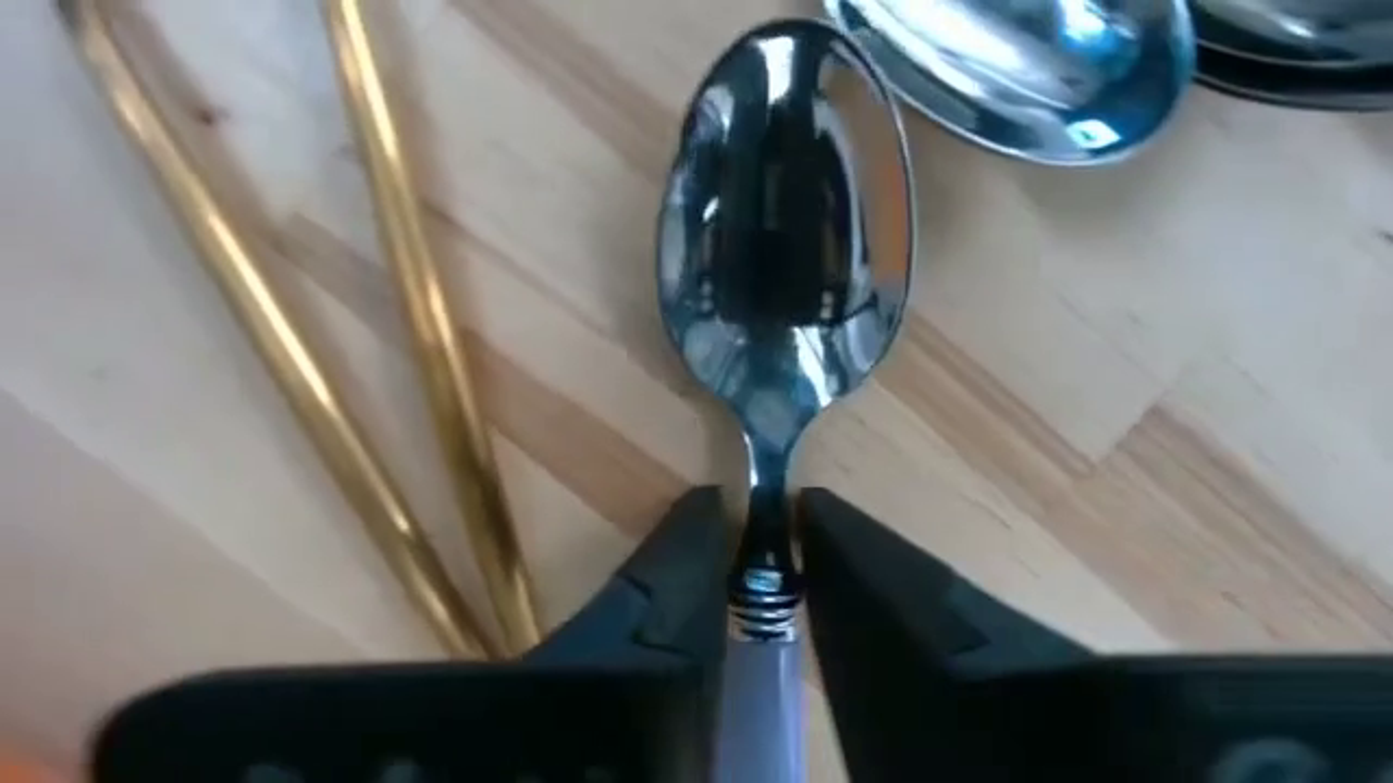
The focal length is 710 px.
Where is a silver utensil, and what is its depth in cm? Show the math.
Pixel: (1052, 77)
Edges: (893, 82), (1187, 82)
Size in pixels = 1187 - 893 = 294 px
Actual size ≈ 3.6 cm
Depth = focal length * actual size / size in pixels = 710 * 3.6 / 294 = 8.7 cm
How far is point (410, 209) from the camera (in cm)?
9.5
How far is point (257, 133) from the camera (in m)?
0.093
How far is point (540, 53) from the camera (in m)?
0.091
